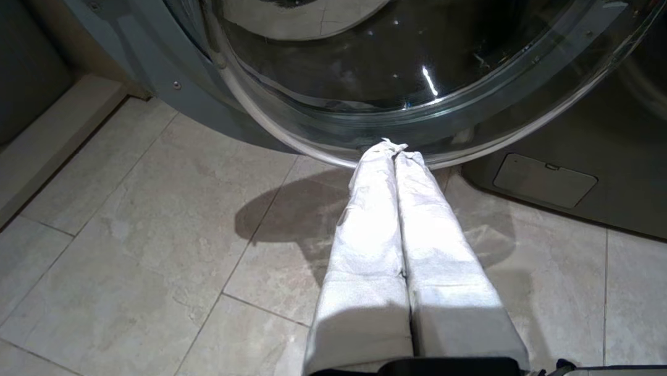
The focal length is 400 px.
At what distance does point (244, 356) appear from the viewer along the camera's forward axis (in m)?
0.690

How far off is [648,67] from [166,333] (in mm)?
863

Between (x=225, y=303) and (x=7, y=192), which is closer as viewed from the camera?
(x=225, y=303)

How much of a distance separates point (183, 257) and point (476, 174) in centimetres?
60.6

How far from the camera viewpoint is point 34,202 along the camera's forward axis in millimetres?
891

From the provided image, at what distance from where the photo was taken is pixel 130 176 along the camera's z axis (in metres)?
0.910

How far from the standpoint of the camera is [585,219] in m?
0.792

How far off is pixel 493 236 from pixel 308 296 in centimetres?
38.2

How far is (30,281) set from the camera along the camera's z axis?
79.2cm

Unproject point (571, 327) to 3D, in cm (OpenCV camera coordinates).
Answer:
(41.9, 24.5, 68.1)

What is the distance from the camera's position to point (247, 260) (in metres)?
0.786

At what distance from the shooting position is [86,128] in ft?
3.152

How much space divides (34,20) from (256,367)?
2.770 feet

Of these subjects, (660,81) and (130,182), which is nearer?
(660,81)

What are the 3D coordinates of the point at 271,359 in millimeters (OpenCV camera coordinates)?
(-104, 290, 685)

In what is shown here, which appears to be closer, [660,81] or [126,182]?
[660,81]

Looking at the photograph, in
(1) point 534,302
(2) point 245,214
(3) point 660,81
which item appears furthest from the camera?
(2) point 245,214

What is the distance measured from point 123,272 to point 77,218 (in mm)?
178

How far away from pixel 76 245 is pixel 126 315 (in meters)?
0.200

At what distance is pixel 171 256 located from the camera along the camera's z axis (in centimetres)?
80.0

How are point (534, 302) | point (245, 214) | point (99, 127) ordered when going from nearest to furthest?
point (534, 302) < point (245, 214) < point (99, 127)

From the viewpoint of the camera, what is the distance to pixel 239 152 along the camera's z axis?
3.048 feet

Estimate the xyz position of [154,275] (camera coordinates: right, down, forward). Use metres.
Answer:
(-0.339, 0.166, 0.781)
